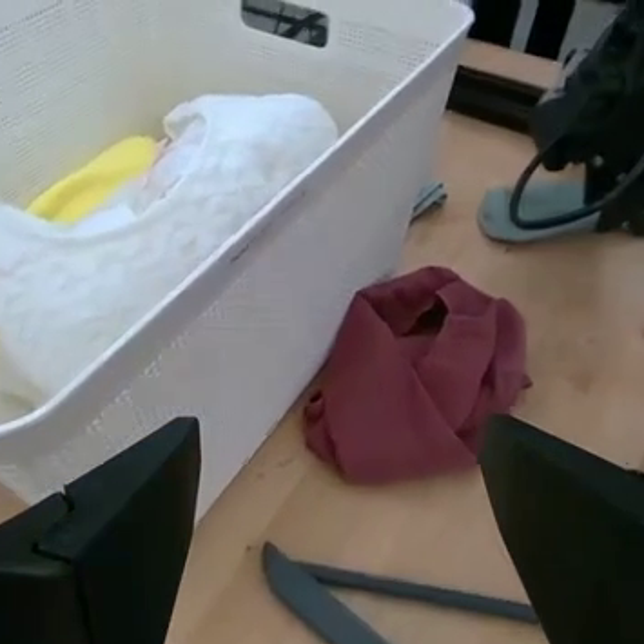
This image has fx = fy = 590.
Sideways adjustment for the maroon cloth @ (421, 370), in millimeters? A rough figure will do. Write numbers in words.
right eighty-four millimetres
